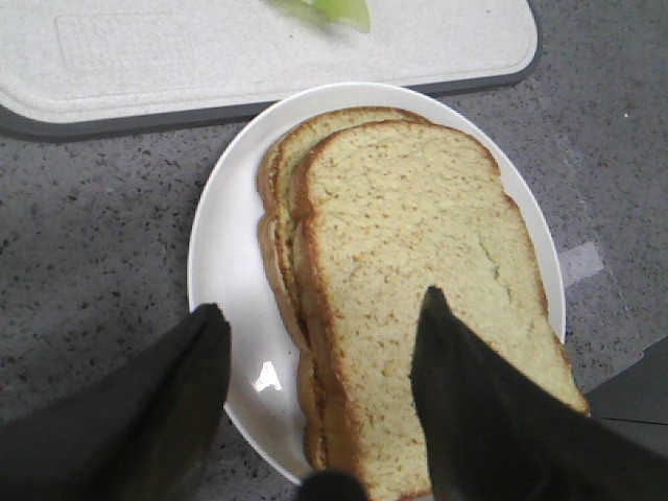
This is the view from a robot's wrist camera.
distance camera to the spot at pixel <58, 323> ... 19 cm
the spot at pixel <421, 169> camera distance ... 22 cm
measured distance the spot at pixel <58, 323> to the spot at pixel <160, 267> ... 4 cm
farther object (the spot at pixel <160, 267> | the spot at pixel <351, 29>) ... the spot at pixel <351, 29>
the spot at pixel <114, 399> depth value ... 7 cm
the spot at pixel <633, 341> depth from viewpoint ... 30 cm
